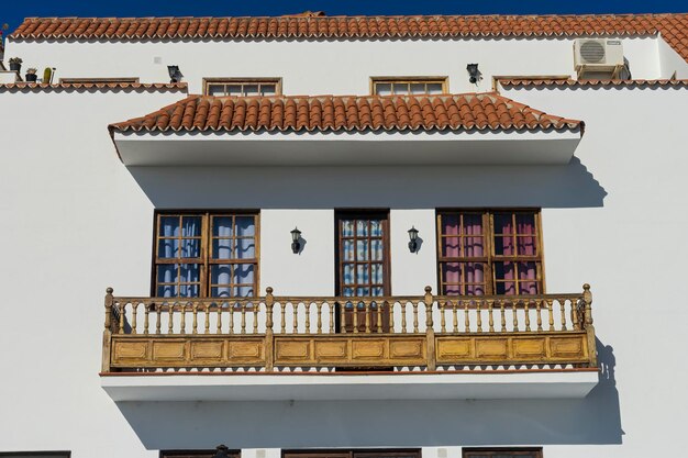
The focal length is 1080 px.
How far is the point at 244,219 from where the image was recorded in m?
15.5

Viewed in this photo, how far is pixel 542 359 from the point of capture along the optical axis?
14055 millimetres

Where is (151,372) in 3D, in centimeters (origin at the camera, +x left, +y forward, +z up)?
(248, 1387, -185)

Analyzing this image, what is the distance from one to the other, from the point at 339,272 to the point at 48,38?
710cm

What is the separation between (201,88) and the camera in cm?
1812

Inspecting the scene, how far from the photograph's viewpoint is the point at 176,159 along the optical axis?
1527 centimetres

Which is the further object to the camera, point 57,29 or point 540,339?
point 57,29

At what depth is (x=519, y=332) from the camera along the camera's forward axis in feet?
46.4

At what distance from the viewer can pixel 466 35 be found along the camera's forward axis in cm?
1838

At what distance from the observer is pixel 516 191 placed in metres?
15.5

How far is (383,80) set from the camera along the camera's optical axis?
59.8 feet

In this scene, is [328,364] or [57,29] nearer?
[328,364]

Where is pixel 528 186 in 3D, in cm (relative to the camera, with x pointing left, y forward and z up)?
(-266, 1555, 62)

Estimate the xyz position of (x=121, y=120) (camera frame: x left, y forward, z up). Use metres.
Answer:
(3.23, 15.65, 1.58)

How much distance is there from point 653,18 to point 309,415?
10.5 meters

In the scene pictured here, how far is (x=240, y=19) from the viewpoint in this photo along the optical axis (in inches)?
771

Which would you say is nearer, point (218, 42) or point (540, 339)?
point (540, 339)

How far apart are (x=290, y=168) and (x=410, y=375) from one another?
11.8 feet

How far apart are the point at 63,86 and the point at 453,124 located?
5.70 meters

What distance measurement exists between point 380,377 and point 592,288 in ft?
11.3

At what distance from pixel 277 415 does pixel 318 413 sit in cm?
55
